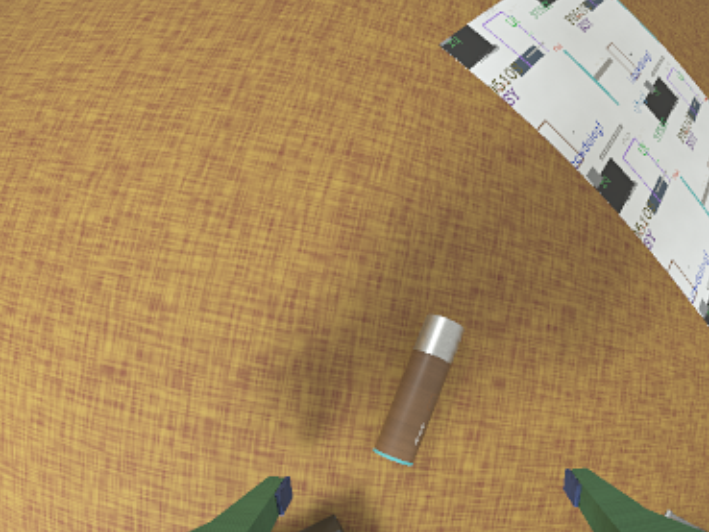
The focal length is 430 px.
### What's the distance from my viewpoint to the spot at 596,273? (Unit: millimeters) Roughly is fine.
220

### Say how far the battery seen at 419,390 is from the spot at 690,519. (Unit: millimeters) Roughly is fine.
238

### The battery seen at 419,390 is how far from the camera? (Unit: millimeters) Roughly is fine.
172

